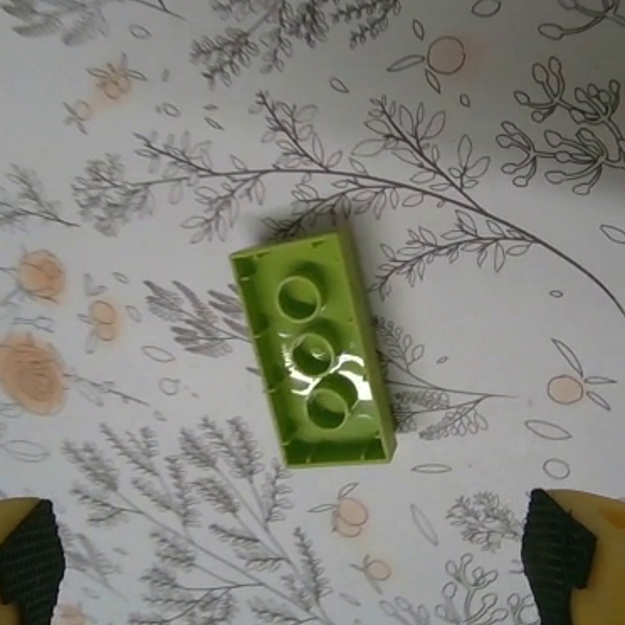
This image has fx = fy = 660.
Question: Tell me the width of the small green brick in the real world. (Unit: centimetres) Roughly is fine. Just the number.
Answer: 3

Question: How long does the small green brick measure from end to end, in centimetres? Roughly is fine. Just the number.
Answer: 6

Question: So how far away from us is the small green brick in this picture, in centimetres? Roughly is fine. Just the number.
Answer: 18

